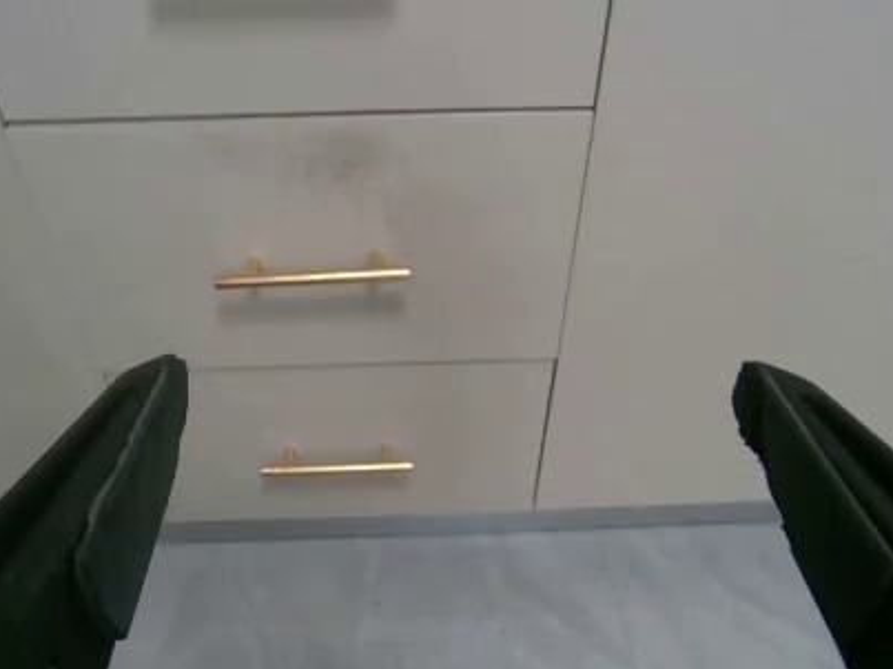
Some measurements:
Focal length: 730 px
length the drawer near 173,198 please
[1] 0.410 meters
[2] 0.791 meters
[1]
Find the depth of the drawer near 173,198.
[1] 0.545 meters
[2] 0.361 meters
[1]
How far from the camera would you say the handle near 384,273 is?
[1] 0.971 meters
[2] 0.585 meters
[2]
